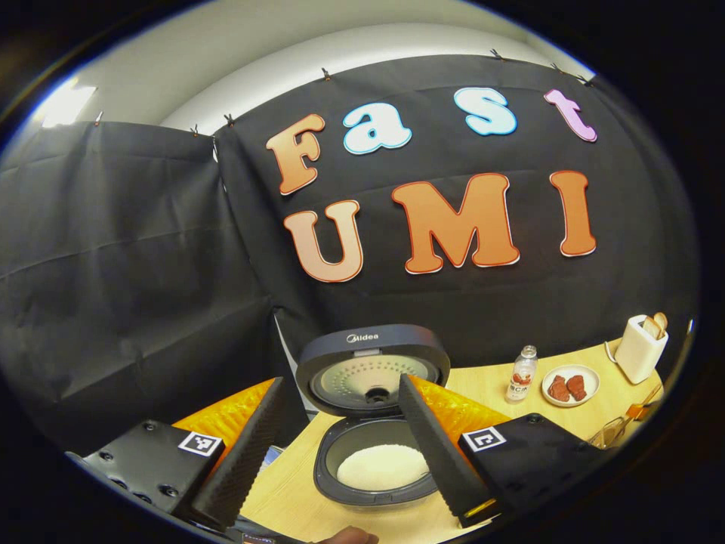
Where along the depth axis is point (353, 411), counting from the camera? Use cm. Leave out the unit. 38.9
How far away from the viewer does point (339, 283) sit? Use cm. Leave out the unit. 89.8
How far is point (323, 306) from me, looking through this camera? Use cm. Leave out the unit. 97.6
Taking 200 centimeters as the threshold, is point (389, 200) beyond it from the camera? No.
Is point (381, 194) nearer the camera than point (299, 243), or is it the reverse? point (381, 194)
